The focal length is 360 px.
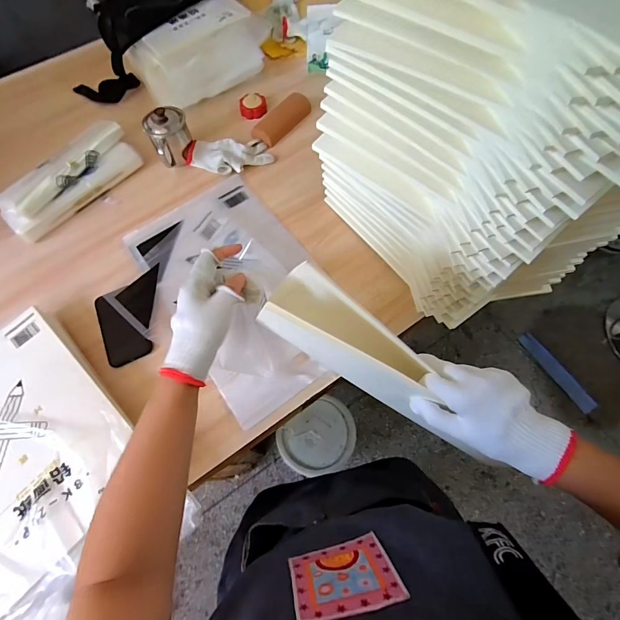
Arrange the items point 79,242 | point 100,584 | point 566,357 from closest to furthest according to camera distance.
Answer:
point 100,584 < point 79,242 < point 566,357

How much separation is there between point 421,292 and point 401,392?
239 millimetres

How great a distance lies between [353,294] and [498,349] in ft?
3.129

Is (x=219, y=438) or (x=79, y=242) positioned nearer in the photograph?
(x=219, y=438)

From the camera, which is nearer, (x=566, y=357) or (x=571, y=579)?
(x=571, y=579)

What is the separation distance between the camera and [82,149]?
2.462 ft

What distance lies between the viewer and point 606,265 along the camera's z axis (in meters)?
1.384

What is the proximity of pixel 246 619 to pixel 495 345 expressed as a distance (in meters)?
1.340

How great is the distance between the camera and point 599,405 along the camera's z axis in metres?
1.276

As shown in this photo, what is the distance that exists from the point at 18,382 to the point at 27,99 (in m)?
0.741

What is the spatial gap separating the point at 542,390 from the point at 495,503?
428 millimetres

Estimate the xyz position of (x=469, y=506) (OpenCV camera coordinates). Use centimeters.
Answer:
(54.3, 67.0, 121.6)

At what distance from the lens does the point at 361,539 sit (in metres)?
0.324

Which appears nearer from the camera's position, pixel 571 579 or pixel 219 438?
pixel 219 438

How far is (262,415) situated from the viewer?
0.583 meters

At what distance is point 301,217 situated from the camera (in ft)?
2.425

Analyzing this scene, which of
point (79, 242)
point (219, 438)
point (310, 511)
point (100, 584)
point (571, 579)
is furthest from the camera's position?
point (571, 579)

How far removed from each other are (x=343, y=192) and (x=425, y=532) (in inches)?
21.52

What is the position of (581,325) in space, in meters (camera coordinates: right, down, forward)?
(1.029, 0.060, 1.351)

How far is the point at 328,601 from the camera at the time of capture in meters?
0.258

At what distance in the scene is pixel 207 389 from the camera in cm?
59.2

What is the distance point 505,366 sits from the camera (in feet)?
4.427

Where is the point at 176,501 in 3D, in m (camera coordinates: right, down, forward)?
(-0.129, 0.186, 0.345)
